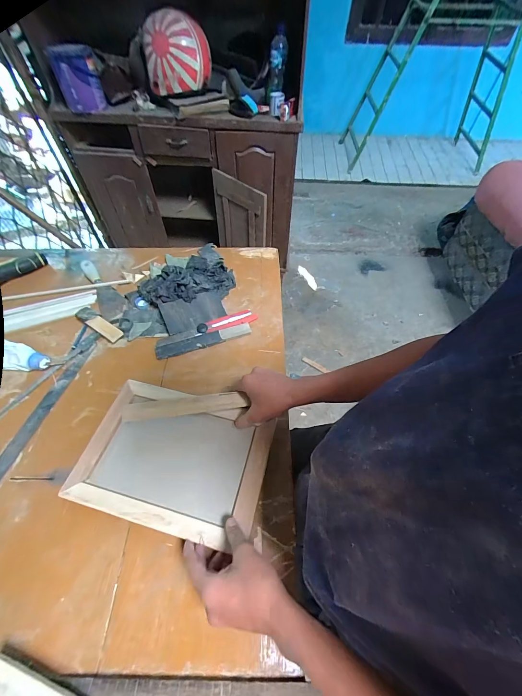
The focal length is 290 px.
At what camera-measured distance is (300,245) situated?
2113 mm

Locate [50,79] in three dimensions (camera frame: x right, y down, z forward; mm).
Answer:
(-748, -951, 1011)

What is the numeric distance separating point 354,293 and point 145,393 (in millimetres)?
1588

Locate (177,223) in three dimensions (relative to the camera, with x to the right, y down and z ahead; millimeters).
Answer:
(-451, -675, 1545)

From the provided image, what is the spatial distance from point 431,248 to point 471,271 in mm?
602

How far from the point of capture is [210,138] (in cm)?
111.2

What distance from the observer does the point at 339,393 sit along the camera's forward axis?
16.42 inches

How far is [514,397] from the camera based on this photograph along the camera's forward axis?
14.7 cm

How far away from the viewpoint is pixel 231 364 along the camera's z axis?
593 millimetres

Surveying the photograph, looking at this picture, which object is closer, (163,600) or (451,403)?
(451,403)

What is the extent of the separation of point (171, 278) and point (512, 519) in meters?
0.632

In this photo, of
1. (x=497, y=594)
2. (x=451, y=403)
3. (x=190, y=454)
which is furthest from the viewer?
(x=190, y=454)

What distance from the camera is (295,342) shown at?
5.233ft

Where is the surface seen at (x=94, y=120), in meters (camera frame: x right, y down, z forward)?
(-0.627, -0.854, 1.071)

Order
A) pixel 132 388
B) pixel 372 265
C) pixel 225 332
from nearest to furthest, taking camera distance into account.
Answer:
pixel 132 388, pixel 225 332, pixel 372 265

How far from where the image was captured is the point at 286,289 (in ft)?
5.985

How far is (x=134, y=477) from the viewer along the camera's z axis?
45.3 cm

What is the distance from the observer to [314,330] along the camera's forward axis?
1.658m

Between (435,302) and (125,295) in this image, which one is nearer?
(125,295)

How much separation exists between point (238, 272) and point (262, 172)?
0.708 metres

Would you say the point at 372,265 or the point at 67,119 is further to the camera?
the point at 372,265

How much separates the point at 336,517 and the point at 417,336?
64.00 inches

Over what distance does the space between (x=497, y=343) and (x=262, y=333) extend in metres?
0.489
